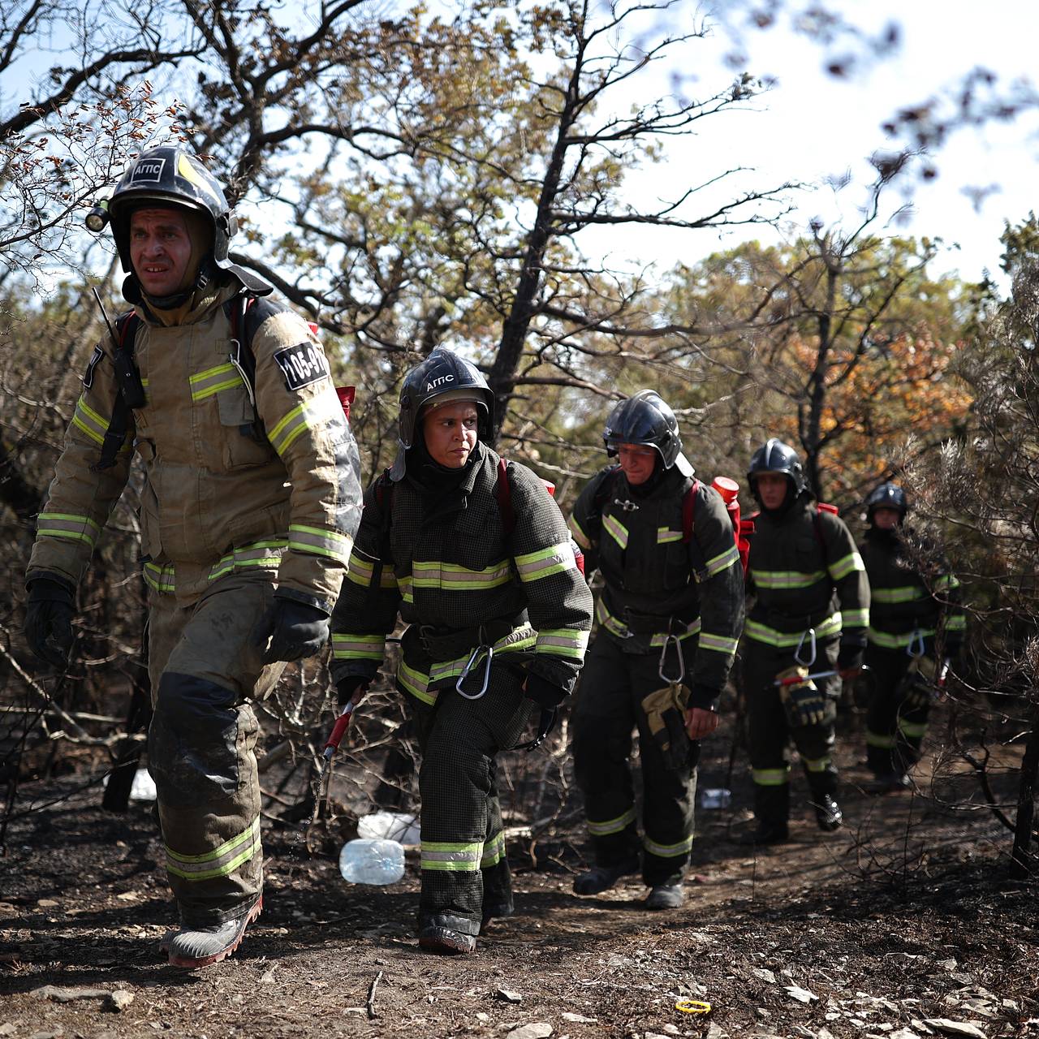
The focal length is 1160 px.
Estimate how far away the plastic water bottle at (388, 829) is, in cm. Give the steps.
Endpoints: (357, 825), (419, 831)
Actual span ≈ 31.8 cm
Span in the image = √((419 − 357)² + (831 − 825)²) = 62 px
Distance = focal length × actual span ÷ span in the image = 1160 × 31.8 ÷ 62 = 595.0 cm
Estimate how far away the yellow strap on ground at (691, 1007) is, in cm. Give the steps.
Endpoints: (675, 1005), (711, 1009)
Actual span ≈ 11.1 cm
Span in the image = √((711 − 675)² + (1009 − 1005)²) = 36 px
Distance = focal length × actual span ÷ span in the image = 1160 × 11.1 ÷ 36 = 357.7 cm
